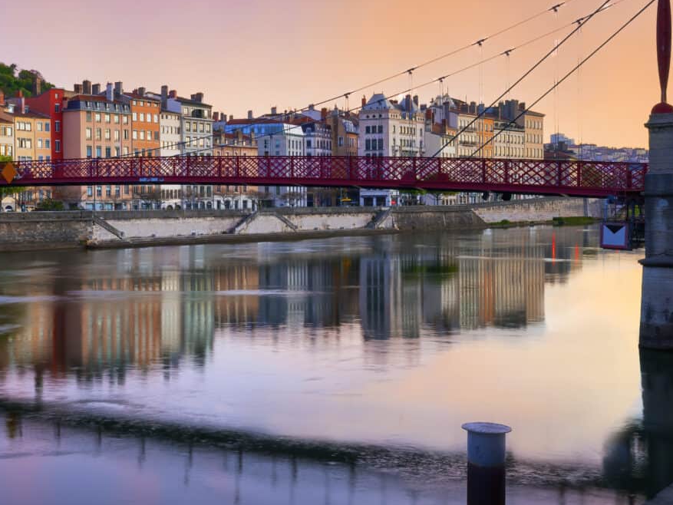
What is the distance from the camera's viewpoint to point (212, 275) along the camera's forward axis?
45.5 m

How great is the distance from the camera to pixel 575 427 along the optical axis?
17000 millimetres

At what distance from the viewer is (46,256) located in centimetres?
5575

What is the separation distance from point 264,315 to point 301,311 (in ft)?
5.30

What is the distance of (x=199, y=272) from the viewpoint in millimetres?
46702

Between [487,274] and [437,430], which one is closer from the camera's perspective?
[437,430]

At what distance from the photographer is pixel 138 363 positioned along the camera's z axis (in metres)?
22.4

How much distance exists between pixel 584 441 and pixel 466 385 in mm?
4400

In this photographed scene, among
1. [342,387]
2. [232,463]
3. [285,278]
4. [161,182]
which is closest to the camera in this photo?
[232,463]

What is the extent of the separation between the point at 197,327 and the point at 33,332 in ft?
15.4

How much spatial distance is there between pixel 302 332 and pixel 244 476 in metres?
14.0

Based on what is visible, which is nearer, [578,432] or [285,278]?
[578,432]

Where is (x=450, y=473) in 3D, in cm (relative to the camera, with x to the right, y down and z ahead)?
(142, 287, 1392)

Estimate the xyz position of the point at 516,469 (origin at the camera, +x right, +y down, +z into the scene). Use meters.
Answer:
(2.32, 2.86, 14.32)

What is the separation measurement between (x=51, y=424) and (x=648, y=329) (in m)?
12.5

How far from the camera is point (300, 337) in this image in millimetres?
26840

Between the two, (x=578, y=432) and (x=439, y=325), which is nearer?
(x=578, y=432)

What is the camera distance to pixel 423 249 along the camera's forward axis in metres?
65.3

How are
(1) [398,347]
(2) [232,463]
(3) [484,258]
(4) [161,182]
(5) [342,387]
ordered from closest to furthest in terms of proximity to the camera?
(2) [232,463]
(5) [342,387]
(1) [398,347]
(4) [161,182]
(3) [484,258]

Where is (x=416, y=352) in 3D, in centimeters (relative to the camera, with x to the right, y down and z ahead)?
(177, 229, 2429)

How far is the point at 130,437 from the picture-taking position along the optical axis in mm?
15735

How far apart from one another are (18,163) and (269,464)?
21.7 metres

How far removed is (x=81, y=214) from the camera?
63263 mm
